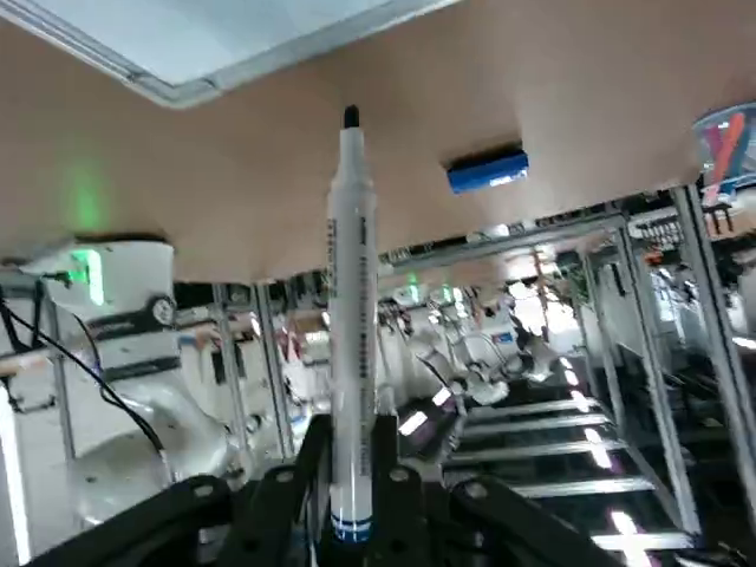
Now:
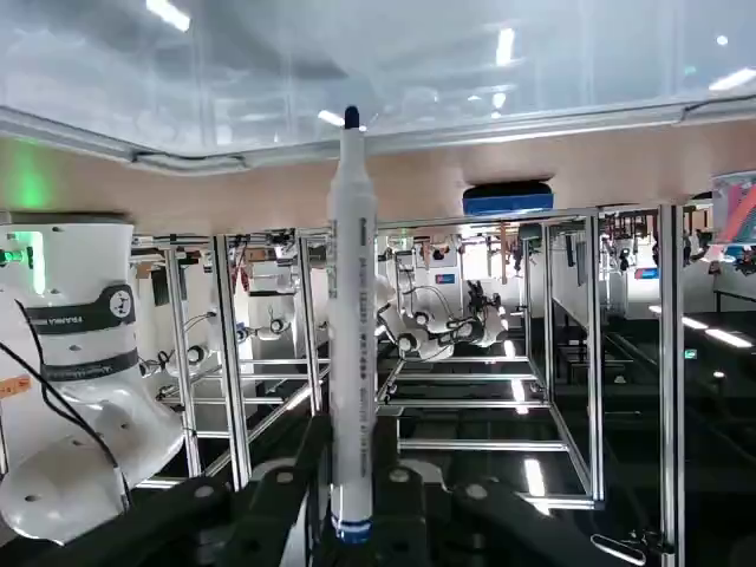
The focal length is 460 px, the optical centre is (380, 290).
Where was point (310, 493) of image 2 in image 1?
on the gripper
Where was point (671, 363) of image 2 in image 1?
[722, 344]
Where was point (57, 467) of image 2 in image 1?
[112, 455]
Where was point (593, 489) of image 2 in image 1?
[683, 521]
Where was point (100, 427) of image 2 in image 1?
[150, 425]
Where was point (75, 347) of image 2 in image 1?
[125, 350]
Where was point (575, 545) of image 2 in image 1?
on the gripper
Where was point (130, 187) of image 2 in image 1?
[154, 172]
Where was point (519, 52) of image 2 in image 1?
out of view
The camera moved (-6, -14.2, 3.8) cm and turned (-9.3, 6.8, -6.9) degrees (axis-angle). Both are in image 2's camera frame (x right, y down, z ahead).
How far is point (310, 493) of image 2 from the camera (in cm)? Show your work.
Match in image 1: it moves with the camera, so can't triangulate
Estimated depth ≈ 11.3 cm
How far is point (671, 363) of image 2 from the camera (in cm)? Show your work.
Match in image 1: (722, 344)
Lens distortion: small
Corrected for the turn = (722, 344) rotated by (9.3, -6.8, 6.9) degrees = (637, 302)
Disparity in y = 302 - 363 = -61 px
Pixels from centre = 302 - 290 = 12 px
Depth = (focal length × move down - pixels from centre × move ahead) / disparity = (460 × (-14.2) - 12 × 3.8) / (-61) = (-6532 - 45.6) / (-61) = -6577.6 / (-61) = 107.8 cm
